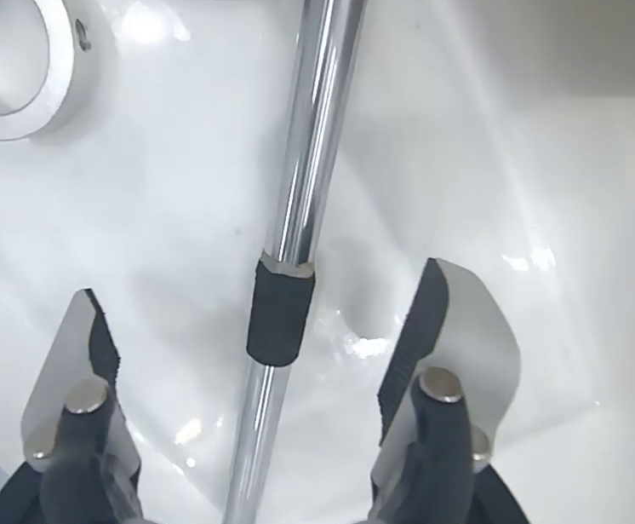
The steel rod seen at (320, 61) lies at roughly 11cm from the camera.
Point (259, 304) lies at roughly 14cm from the camera.
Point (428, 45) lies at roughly 12cm from the camera.
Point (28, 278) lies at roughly 14cm from the camera.
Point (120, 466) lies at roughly 8cm from the camera.
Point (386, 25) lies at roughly 12cm from the camera.
